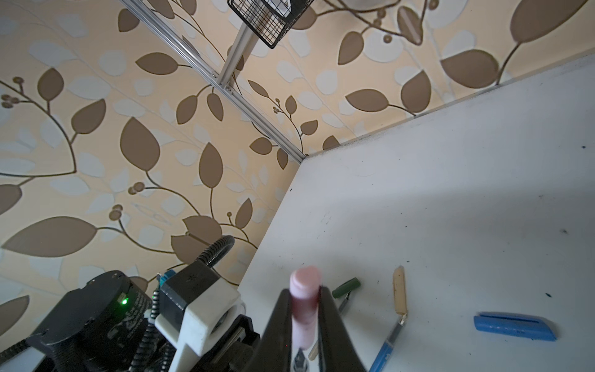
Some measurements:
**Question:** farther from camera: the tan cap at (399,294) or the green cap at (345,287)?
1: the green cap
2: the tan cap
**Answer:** 1

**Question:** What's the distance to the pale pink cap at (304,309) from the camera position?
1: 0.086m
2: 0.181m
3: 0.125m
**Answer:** 1

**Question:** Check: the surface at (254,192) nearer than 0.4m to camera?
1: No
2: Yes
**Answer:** 1

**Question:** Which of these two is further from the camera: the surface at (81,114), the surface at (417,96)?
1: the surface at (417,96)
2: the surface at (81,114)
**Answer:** 2

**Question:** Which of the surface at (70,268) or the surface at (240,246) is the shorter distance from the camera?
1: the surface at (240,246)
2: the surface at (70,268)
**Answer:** 2

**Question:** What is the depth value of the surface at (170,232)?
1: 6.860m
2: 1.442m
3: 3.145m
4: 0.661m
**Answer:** 4

